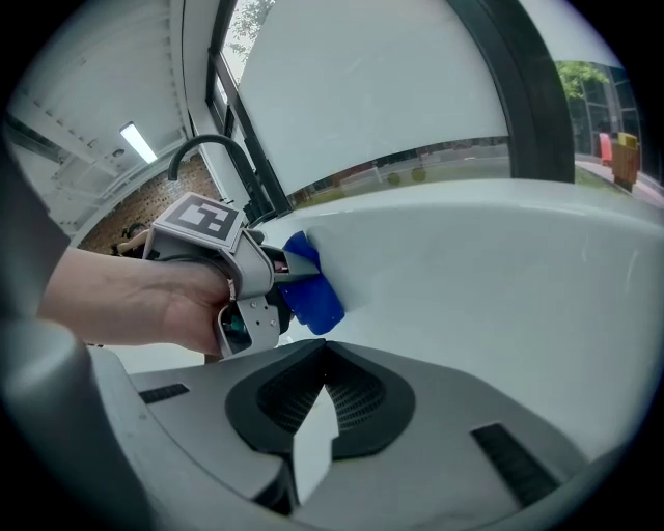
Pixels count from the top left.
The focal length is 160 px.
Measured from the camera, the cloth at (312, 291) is 20 centimeters away.
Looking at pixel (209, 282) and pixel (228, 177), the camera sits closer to pixel (209, 282).
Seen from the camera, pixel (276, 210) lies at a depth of 33 centimeters.
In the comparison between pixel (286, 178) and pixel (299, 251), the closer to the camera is pixel (299, 251).
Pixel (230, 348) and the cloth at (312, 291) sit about 12 centimeters from each other.
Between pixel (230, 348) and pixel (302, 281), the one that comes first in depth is pixel (230, 348).
